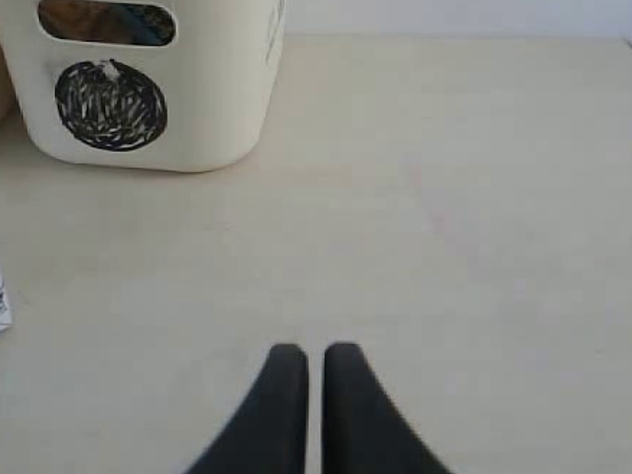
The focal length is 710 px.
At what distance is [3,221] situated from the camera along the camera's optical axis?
16.85 inches

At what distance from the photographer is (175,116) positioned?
43.9 centimetres

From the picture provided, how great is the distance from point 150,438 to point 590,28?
57.0cm

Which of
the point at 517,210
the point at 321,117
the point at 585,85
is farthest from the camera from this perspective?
the point at 585,85

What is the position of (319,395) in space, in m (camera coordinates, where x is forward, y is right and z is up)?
(0.105, 0.001, -0.023)

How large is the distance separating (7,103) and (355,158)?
248 millimetres

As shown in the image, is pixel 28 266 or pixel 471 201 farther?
pixel 471 201

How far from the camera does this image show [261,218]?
442 millimetres

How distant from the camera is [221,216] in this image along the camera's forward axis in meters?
0.441

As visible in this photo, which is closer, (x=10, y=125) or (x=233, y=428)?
(x=233, y=428)

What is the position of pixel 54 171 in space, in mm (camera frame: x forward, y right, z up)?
(472, -173, 44)

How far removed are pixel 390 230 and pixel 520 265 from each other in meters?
0.079

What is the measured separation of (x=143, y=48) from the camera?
1.335 feet

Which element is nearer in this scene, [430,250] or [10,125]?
[430,250]

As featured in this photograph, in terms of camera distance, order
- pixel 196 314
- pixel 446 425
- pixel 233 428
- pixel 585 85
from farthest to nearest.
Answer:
pixel 585 85 > pixel 196 314 > pixel 446 425 > pixel 233 428

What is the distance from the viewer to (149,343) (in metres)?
0.358

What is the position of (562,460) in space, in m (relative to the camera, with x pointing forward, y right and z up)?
(0.316, 0.107, -0.097)

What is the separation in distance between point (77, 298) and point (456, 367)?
0.200 metres

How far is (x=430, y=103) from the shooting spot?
1.873 ft

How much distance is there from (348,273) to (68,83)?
20.3cm

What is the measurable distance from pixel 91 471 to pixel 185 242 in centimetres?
15.1

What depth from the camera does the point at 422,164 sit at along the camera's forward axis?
0.499m

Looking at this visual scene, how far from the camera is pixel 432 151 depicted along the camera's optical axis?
51.3cm
